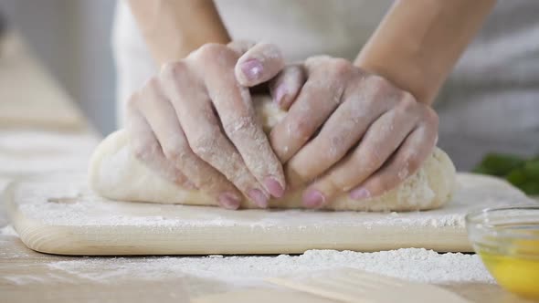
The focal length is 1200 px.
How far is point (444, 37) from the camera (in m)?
0.736
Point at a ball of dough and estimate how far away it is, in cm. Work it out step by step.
Position in the image: (154, 188)
Edges: (89, 172), (453, 188)
Apparent size = sqrt((453 - 89)^2 + (188 - 172)^2) = 364 px
Actual size: about 21.5 cm
Depth = focal length * actual size / apparent size = 1200 * 21.5 / 364 = 70.9 cm
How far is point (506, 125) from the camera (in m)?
0.927
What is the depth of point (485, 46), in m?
0.922
